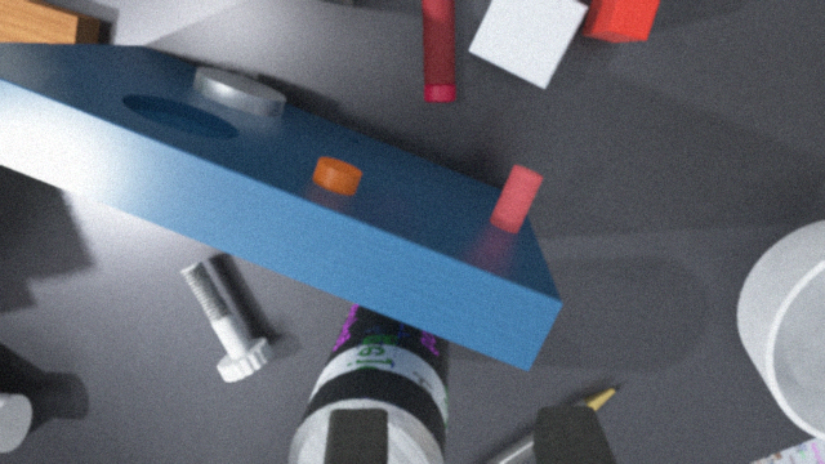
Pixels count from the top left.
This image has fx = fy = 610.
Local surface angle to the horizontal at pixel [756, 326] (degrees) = 82
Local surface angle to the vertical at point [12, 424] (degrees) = 0
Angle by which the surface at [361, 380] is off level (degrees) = 90
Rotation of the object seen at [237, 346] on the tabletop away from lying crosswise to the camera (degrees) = 65
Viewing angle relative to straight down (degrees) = 17
